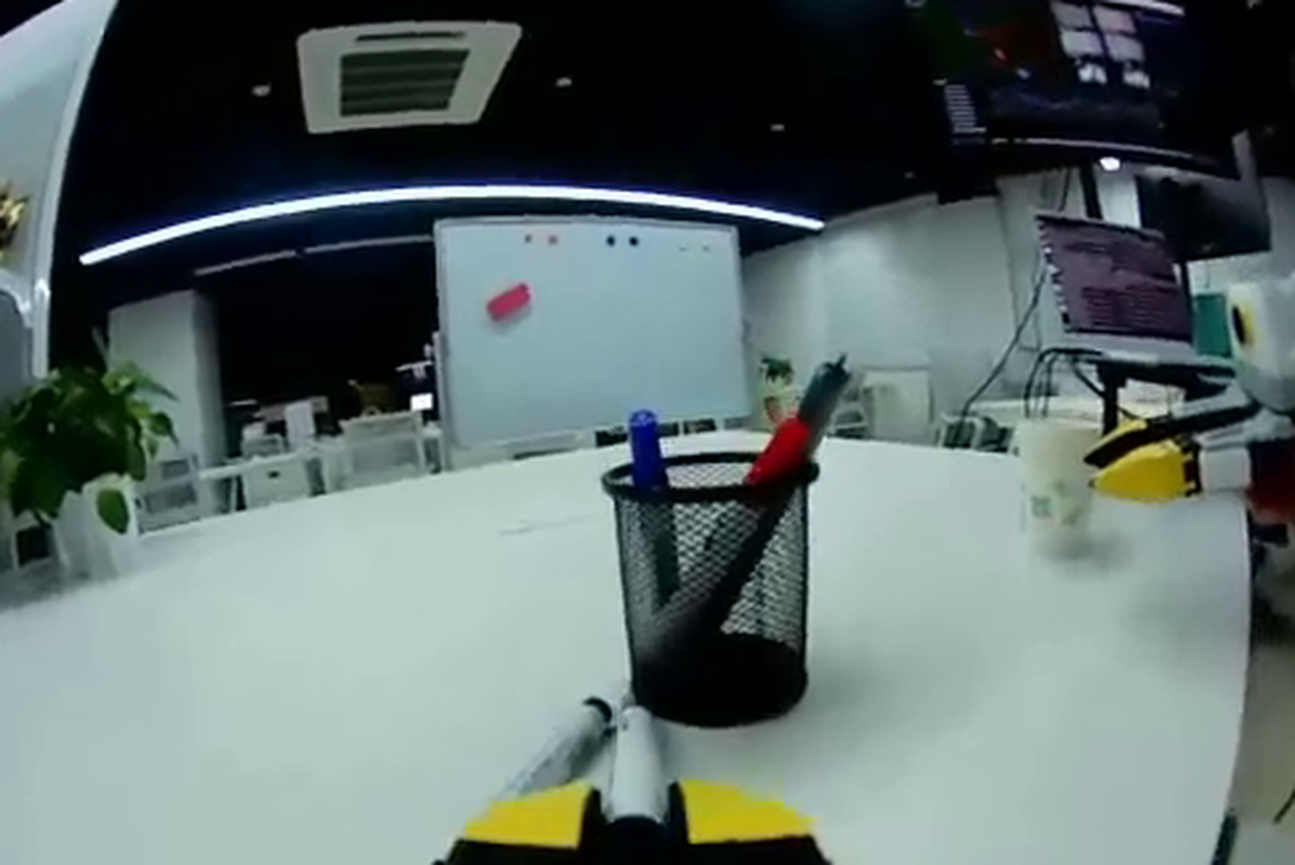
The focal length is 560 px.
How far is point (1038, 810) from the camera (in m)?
0.13
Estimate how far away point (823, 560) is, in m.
0.39
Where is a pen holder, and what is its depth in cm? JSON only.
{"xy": [711, 544], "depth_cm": 19.2}
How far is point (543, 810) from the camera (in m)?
0.09
